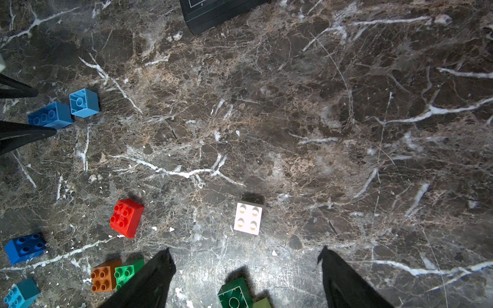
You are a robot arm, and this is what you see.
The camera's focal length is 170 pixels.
Reading the picture upward from its lower edge, which comes last, the dark green brick near (234, 293) or the white brick near (248, 218)? the white brick
With y measured downward from the top of the image, whose center has the lower y number, the white brick near (248, 218) or the dark green brick near (234, 293)? the white brick
